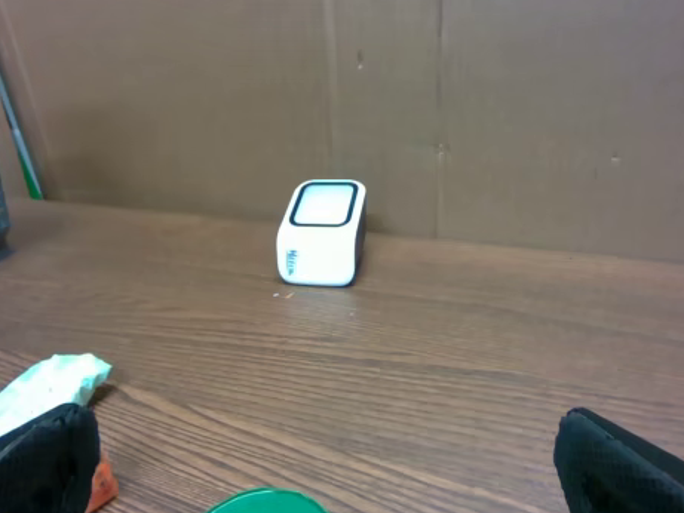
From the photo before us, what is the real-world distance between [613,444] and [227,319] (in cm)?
44.7

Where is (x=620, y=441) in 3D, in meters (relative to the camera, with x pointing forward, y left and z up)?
(0.077, -0.044, -0.029)

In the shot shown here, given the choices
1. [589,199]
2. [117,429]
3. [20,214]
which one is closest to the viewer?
[117,429]

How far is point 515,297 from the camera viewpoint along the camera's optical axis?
502mm

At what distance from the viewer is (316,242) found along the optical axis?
52.5 centimetres

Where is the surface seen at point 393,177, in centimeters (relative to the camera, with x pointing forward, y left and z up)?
(64.3, -6.8, 10.6)

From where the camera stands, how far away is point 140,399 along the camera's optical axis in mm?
387

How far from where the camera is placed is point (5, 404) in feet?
1.150

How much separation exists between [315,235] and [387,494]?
0.967ft

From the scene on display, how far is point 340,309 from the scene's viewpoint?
19.64 inches

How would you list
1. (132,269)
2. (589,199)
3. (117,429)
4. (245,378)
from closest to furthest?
1. (117,429)
2. (245,378)
3. (589,199)
4. (132,269)

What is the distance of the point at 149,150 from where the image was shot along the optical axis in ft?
2.647

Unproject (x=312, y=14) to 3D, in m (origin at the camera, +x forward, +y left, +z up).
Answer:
(0.595, 0.037, 0.302)

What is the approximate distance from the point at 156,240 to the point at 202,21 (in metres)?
0.318

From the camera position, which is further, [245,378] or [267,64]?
[267,64]

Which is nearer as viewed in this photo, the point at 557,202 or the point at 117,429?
the point at 117,429

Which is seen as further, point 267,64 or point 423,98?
point 267,64

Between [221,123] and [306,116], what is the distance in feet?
0.482

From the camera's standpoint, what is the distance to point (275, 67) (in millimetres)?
645

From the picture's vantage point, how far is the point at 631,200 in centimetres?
54.1

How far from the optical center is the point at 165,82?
73.1 centimetres

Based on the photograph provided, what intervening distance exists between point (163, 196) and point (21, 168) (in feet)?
1.262

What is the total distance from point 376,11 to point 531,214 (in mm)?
305
